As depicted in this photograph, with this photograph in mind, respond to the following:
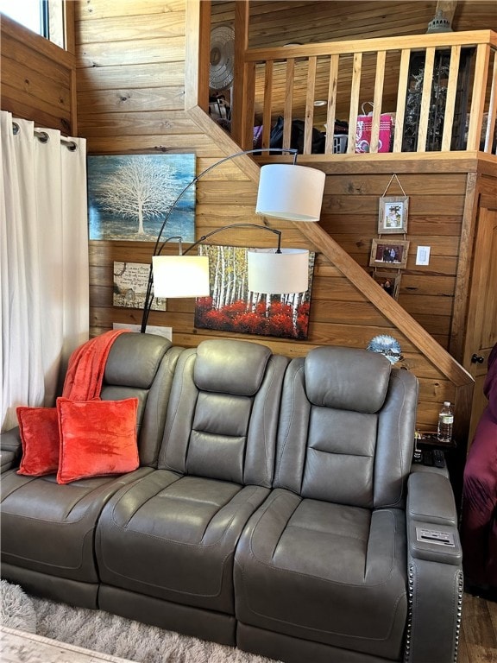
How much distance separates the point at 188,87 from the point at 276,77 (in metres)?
2.74

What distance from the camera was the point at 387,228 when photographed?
3.22 meters

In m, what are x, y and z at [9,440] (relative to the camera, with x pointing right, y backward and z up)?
(-1.21, -2.42, -0.55)

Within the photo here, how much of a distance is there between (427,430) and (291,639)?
132 cm

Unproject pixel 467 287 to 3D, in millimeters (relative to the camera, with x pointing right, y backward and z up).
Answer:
(1420, -3104, 289)

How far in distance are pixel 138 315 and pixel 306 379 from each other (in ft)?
4.15

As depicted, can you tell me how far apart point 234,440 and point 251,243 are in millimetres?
1139

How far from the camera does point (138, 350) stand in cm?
266

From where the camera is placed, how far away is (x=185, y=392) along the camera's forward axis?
2.55 m

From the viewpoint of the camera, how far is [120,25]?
2.89m

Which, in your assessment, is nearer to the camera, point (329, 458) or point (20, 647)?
point (20, 647)

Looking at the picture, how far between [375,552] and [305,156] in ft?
8.10

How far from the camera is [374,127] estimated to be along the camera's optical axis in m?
3.06

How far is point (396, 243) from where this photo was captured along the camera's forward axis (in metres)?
3.24

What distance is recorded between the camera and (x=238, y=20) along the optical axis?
333cm

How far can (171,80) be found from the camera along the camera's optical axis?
284cm

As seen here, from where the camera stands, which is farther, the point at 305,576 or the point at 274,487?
the point at 274,487

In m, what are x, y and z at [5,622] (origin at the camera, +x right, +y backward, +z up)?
(-0.95, -1.87, -1.14)

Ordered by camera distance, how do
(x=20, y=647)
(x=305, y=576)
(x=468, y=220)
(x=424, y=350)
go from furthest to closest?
(x=468, y=220), (x=424, y=350), (x=305, y=576), (x=20, y=647)

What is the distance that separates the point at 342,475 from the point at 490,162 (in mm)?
2210

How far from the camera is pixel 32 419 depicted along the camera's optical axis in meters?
2.40

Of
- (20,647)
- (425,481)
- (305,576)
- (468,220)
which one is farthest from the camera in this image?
(468,220)
